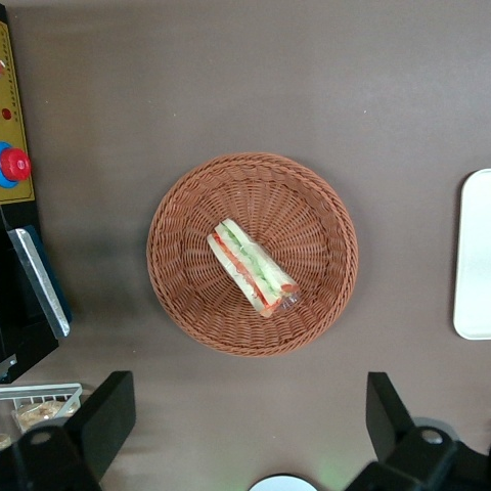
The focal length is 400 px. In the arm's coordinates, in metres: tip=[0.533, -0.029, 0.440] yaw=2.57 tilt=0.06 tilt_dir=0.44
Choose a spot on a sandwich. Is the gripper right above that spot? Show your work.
Sandwich: pixel (252, 267)
Where the gripper would land: (281, 224)
Gap right in the image ~ -0.037 m
Gap up in the image ~ -0.044 m
Image right, in the arm's axes = (cos(yaw), sin(yaw)) = (cos(2.57), sin(2.57)) = (-0.841, 0.541)
Image up, in the arm's axes = (-sin(yaw), cos(yaw)) = (-0.541, -0.841)
Move = gap right * image right + gap up * image up = -0.037 * (-0.841, 0.541) + (-0.044) * (-0.541, -0.841) = (0.055, 0.017) m
Target = tip + move = (0.533, -0.029) + (0.055, 0.017) = (0.588, -0.012) m
Length of the move = sqrt(0.055**2 + 0.017**2) = 0.058 m
Lined up (within 0.02 m)? 0.058 >= 0.02, so no
